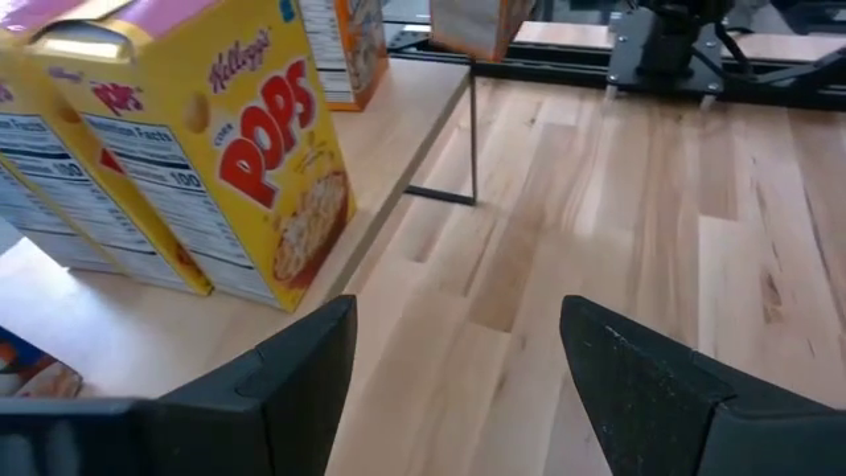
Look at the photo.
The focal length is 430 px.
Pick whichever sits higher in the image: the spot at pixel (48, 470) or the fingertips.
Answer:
The fingertips
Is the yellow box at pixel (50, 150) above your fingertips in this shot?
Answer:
Yes
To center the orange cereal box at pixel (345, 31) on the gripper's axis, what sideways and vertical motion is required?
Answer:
2.3 inches to the left, 3.4 inches up
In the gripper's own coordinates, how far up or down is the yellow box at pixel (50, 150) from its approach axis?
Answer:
1.4 inches up
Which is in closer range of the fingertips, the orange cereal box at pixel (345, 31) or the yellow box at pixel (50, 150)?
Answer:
The yellow box
